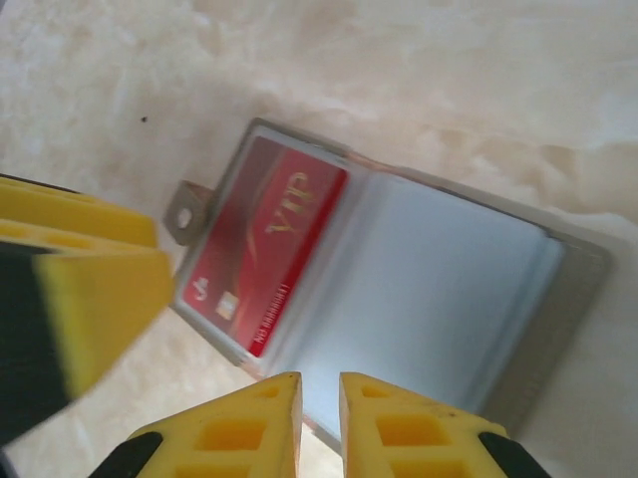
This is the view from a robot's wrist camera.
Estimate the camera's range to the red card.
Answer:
169 mm
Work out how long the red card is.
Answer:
85 mm
